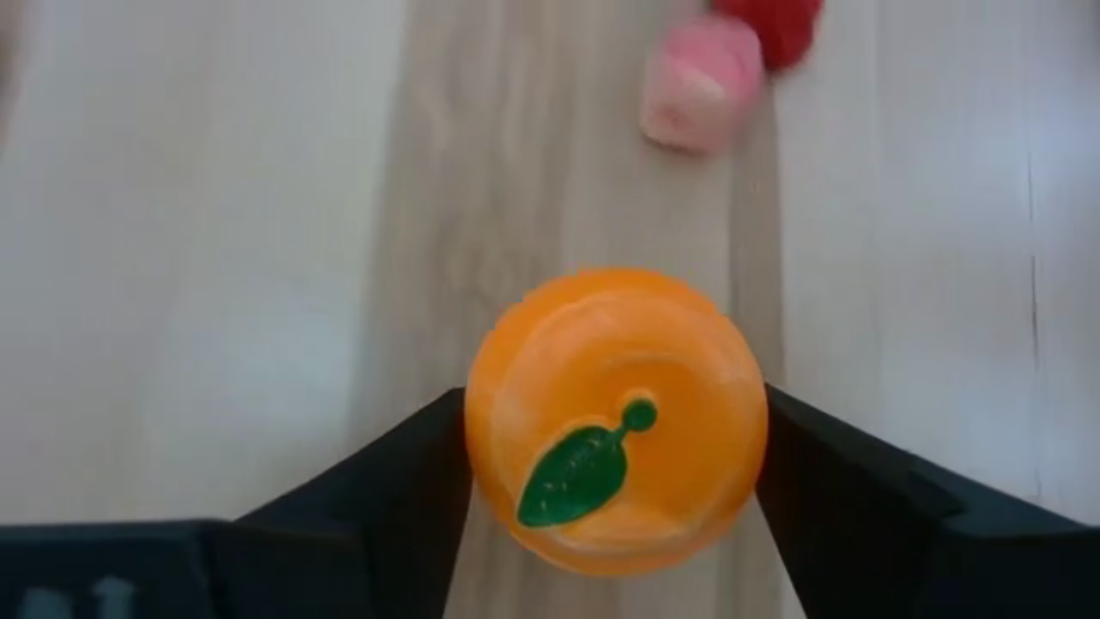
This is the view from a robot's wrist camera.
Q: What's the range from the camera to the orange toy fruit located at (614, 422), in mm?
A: 83 millimeters
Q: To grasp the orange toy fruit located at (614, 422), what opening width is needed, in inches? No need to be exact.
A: 2 inches
